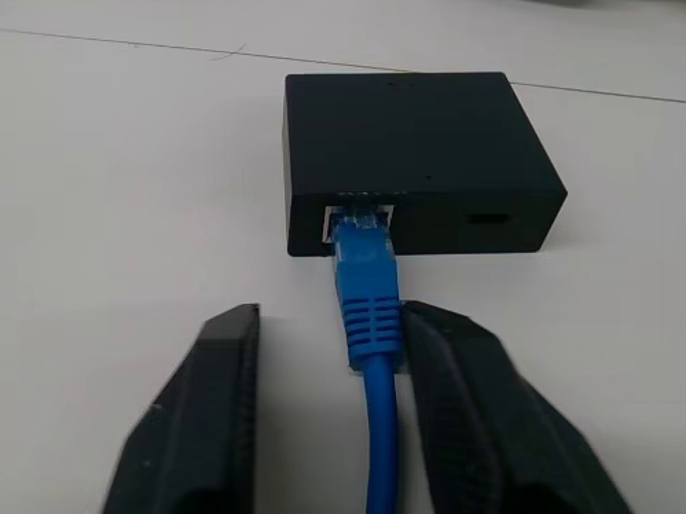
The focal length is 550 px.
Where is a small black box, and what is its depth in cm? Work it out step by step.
Position in the image: (441, 149)
Edges: (285, 165), (550, 162)
Size in the image = sqrt((550 - 285)**2 + (165 - 162)**2) = 265 px
Real size ~ 5.8 cm
Distance = focal length * real size / size in the image = 550 * 5.8 / 265 = 12.0 cm
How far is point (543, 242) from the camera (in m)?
0.126
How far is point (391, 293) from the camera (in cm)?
10.3
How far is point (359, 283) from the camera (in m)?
0.105
